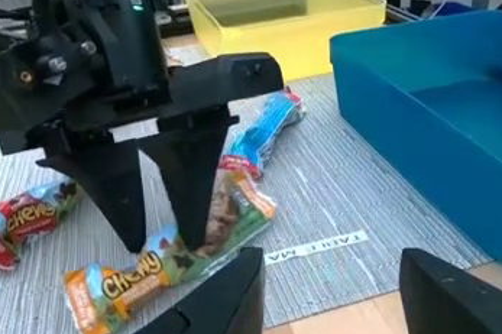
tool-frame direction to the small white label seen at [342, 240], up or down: down
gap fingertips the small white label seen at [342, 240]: 19 centimeters
